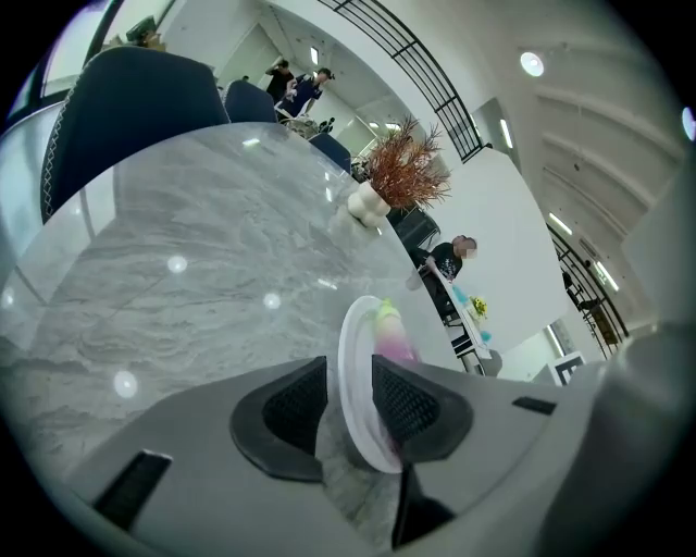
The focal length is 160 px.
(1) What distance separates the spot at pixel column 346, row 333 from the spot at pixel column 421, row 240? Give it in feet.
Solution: ~11.0 ft
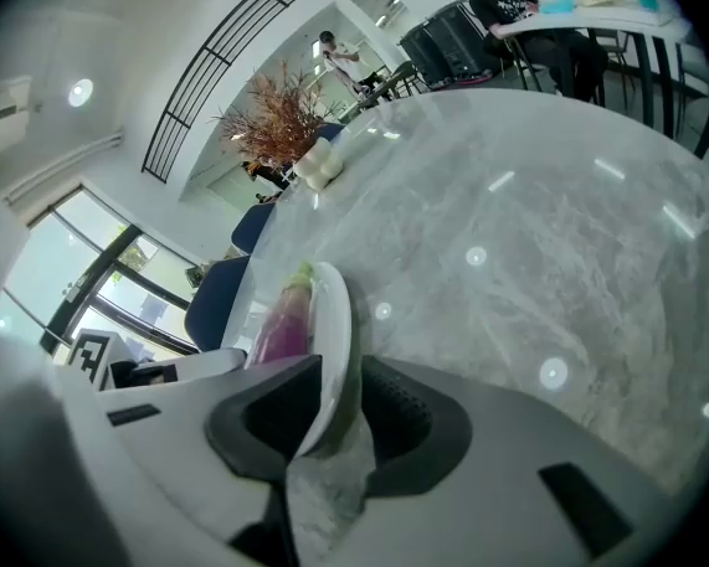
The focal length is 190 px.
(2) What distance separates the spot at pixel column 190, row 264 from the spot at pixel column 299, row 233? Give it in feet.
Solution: ~14.5 ft
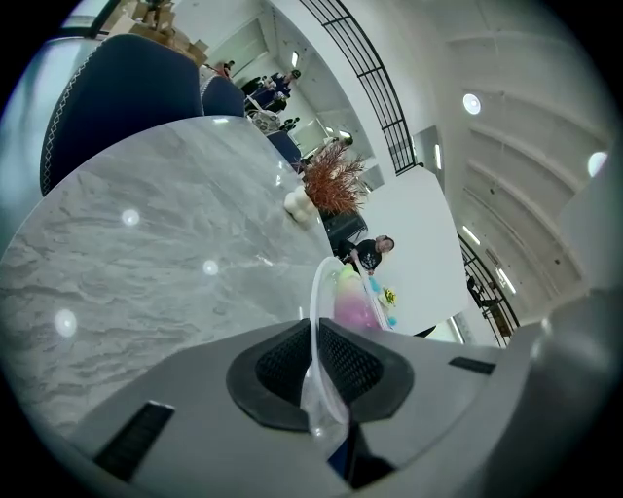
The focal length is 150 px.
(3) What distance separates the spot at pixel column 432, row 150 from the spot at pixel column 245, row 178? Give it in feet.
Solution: ~20.7 ft
